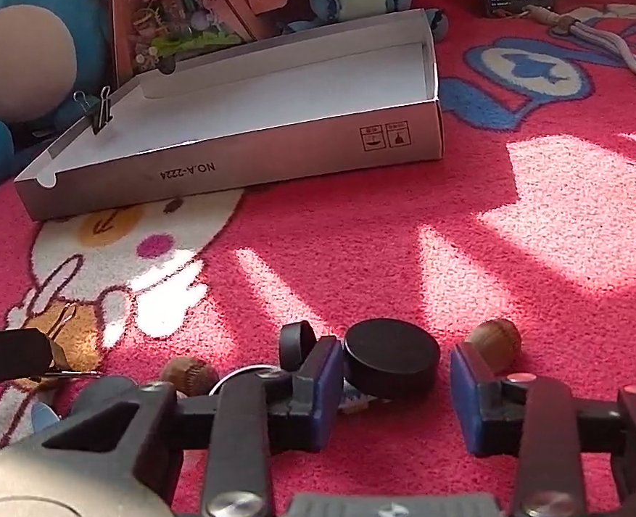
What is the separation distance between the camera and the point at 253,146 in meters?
0.299

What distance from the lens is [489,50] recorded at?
40.4 centimetres

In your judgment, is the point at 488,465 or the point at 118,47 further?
the point at 118,47

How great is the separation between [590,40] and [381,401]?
371 mm

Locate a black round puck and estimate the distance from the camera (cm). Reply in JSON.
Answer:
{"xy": [391, 357], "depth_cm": 15.3}

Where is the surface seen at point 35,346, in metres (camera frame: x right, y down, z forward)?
(-0.110, 0.035, 0.188)

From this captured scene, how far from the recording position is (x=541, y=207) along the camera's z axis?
0.232 meters

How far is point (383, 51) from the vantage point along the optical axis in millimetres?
457

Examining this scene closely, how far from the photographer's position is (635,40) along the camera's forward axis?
0.357 metres

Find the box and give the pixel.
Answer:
(257,113)

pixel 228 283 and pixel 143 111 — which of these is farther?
pixel 143 111

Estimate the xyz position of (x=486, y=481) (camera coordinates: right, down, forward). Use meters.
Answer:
(0.046, 0.065, 0.142)

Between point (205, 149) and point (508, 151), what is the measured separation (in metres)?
0.171

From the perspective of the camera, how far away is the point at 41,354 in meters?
0.190

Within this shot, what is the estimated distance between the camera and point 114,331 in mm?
242

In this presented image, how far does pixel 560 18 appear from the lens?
0.420 m

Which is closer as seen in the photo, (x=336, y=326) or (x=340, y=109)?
(x=336, y=326)

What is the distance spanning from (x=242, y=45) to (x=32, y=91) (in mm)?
231

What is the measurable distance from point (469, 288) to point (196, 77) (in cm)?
39.5
